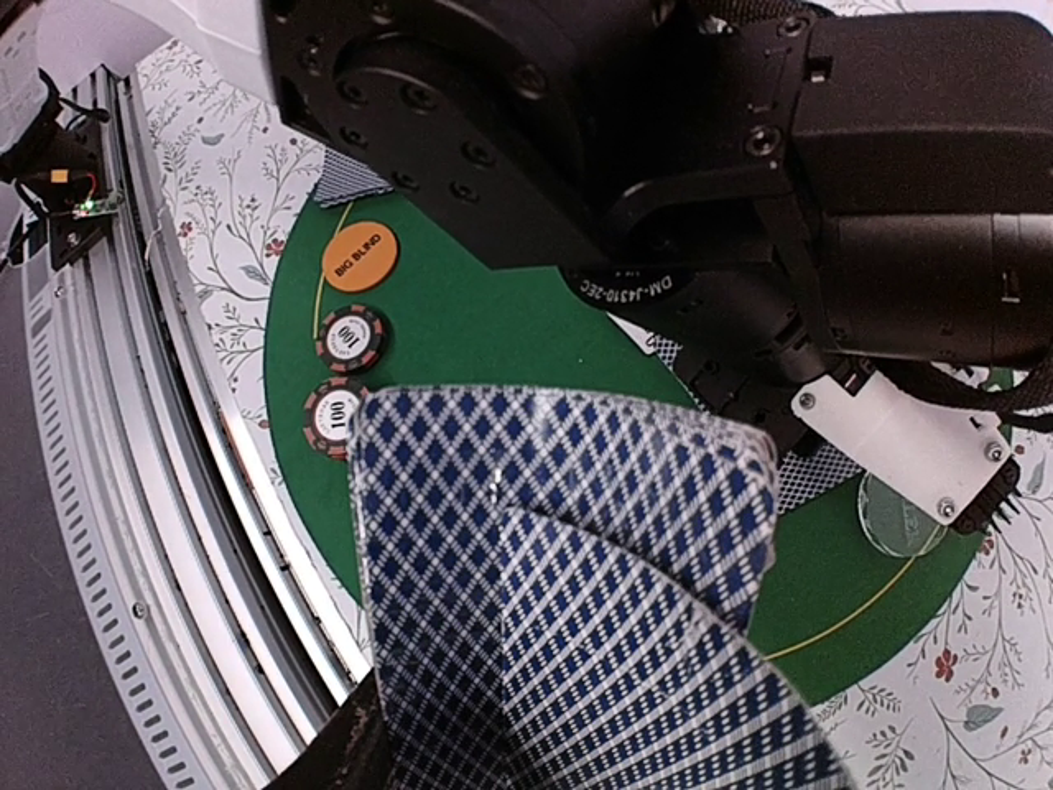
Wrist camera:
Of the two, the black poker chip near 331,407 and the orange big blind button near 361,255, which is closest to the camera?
The black poker chip
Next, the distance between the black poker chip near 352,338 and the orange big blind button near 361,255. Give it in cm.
5.7 cm
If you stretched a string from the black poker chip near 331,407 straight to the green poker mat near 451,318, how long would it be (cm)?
8.4 cm
